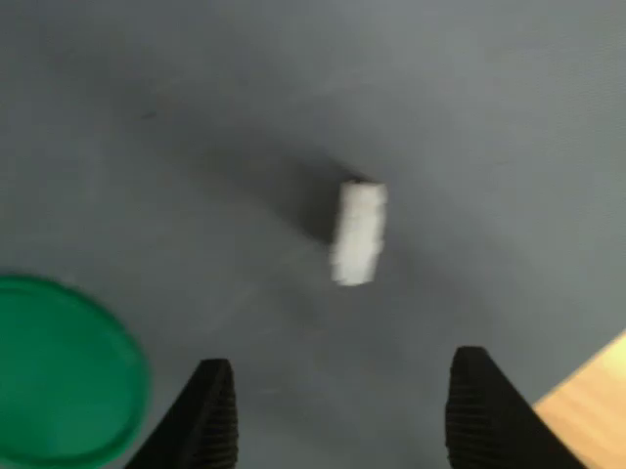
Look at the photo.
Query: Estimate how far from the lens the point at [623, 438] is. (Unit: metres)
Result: 0.232 metres
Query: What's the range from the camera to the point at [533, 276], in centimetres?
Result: 20.4 centimetres
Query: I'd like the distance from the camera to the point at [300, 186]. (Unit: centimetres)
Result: 19.4 centimetres
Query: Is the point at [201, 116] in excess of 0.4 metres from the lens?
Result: nope
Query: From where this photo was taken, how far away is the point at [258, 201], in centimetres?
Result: 19.7 centimetres
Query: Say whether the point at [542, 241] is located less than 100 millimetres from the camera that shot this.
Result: nope
